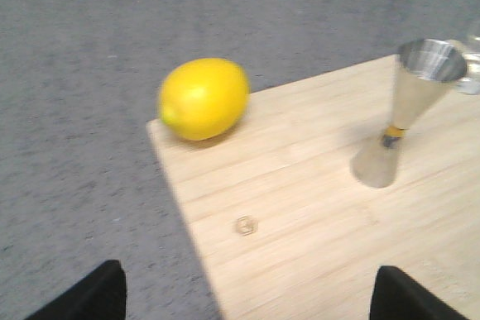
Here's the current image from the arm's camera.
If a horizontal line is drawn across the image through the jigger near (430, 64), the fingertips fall below it.
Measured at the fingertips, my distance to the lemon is 22.8 centimeters.
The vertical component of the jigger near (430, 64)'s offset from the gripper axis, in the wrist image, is 4.4 centimeters up.
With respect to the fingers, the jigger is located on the right.
